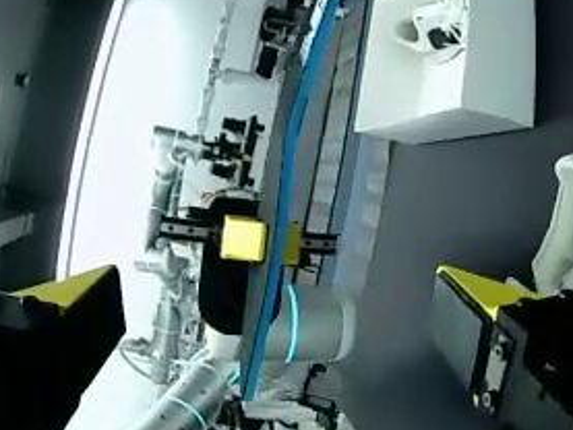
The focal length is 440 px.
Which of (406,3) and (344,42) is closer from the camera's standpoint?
(406,3)

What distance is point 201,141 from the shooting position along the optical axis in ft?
5.721

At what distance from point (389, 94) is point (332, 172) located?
60.1 cm

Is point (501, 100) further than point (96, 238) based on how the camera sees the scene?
No

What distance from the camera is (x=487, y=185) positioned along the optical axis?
648 mm

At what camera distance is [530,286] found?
1.712ft

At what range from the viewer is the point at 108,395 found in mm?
4858

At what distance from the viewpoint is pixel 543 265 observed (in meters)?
0.398

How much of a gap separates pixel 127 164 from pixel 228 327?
4.779 metres

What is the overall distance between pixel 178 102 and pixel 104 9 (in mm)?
1464

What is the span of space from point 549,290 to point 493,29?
35.6 cm

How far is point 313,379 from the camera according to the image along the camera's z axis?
212.8cm

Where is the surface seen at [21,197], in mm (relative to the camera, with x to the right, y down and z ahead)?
(-3114, -55, 4479)

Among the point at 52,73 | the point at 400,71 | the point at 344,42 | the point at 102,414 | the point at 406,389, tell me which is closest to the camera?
the point at 406,389

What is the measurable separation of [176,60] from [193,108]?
595mm

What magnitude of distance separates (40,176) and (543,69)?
5.134 metres

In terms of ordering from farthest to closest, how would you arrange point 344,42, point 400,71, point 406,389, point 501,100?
point 344,42, point 400,71, point 406,389, point 501,100

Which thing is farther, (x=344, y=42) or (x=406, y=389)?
(x=344, y=42)

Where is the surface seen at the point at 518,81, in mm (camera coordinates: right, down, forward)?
(331, -173, 532)

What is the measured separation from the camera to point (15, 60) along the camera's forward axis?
12.379 ft

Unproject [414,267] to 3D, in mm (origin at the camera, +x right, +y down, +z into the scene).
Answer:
(252, 112, 837)

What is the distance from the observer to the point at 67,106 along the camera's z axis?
444.4 cm

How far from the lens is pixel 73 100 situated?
14.606ft
